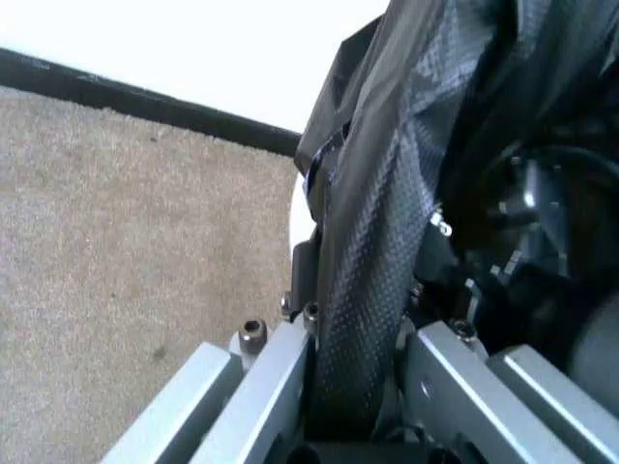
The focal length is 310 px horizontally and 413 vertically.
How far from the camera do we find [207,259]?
0.520m

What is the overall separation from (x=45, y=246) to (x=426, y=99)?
52.6 cm

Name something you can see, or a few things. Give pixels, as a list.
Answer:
- trash bin (297,208)

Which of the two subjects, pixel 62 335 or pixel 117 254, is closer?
pixel 62 335

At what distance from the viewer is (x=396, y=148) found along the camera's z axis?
70 mm

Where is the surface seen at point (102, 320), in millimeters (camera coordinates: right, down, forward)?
(-283, 90, 425)

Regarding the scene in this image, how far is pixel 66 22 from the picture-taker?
1.403 feet

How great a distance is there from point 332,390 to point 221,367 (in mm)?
29

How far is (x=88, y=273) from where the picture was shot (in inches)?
17.18

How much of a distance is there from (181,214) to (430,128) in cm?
51.5

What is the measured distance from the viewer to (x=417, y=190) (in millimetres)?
72

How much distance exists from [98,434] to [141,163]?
0.310 m

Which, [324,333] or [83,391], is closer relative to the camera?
[324,333]

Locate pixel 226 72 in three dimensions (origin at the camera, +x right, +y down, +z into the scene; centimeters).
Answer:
(-13.4, -20.2, 51.5)

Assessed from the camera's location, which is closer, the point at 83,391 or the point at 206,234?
the point at 83,391

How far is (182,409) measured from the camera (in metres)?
0.066

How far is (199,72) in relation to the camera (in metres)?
0.509

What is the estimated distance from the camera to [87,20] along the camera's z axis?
429 millimetres
